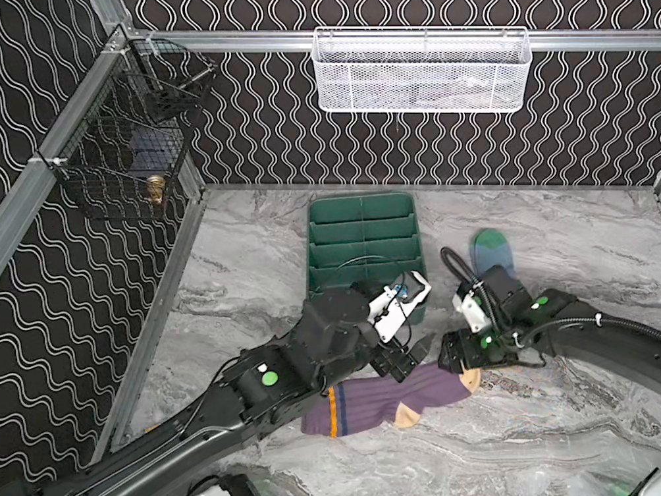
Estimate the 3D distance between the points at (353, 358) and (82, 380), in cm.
56.4
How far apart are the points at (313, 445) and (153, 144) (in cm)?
62.3
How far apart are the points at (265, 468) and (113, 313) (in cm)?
41.2
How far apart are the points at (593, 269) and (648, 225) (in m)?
0.201
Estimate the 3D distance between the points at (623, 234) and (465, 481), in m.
0.676
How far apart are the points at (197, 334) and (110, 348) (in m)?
0.151
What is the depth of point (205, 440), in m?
0.466
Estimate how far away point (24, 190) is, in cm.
67.9
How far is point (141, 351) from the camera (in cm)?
100.8
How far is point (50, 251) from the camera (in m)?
0.750
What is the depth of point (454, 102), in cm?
91.8
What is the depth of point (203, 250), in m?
1.115
